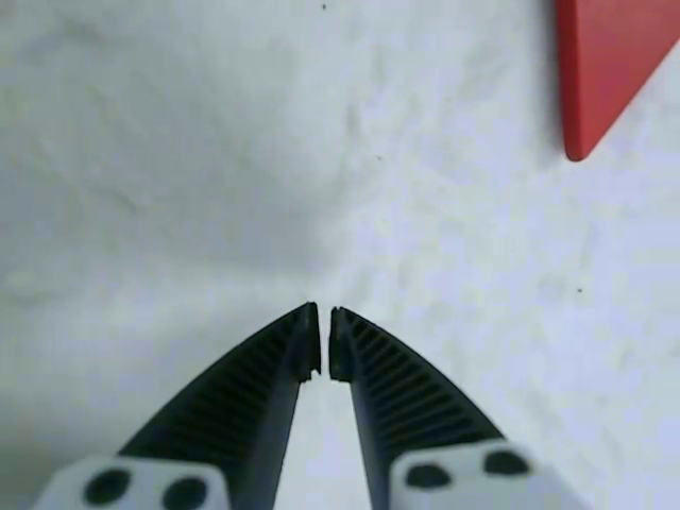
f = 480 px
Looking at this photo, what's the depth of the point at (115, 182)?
The depth is 13.6 centimetres.

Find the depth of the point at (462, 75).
Looks like 12.9 centimetres.

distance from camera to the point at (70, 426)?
15.9 centimetres or so.

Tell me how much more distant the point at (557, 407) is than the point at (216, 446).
Around 7.7 centimetres deeper.

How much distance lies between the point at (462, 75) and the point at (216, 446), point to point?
I get 10.7 centimetres.

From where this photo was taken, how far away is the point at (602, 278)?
14.7 centimetres or so.

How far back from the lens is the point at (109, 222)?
About 13.9 centimetres from the camera.

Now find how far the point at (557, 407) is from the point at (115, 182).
Somewhere around 15.5 centimetres.

